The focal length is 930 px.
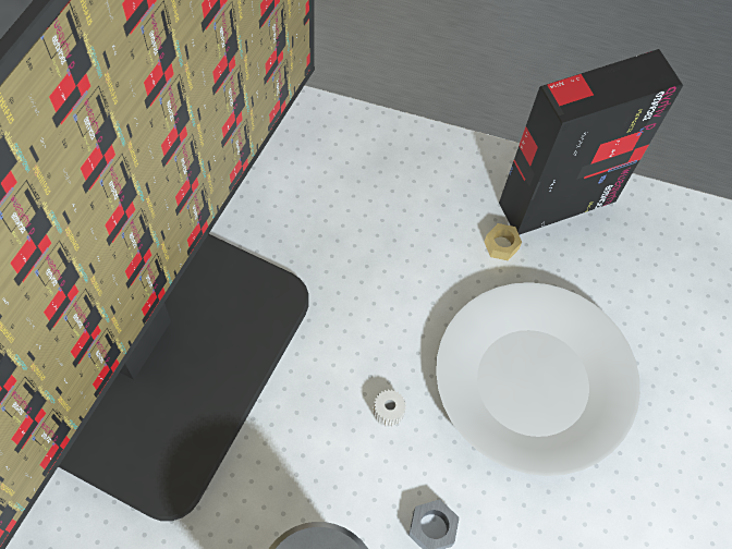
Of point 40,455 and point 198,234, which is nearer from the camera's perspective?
point 40,455

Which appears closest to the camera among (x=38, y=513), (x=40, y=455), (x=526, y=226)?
(x=40, y=455)

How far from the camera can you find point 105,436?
0.69 m

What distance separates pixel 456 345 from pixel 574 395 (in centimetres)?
9.8

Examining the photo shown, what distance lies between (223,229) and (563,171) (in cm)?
28.1

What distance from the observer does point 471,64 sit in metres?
1.76

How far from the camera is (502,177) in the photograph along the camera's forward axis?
0.81 meters

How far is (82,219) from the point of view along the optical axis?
0.49 meters

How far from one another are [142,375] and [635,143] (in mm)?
417

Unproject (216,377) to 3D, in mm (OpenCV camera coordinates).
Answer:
(-116, 80, 714)

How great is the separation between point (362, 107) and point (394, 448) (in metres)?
0.31

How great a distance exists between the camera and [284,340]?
0.73 meters

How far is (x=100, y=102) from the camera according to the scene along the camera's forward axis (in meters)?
0.46

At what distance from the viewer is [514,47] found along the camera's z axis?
1.78 m

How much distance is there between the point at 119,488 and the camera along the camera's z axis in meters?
0.67

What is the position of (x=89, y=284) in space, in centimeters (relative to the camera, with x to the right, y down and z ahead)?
(-16.2, 0.6, 53.9)

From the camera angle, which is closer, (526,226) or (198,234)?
(198,234)
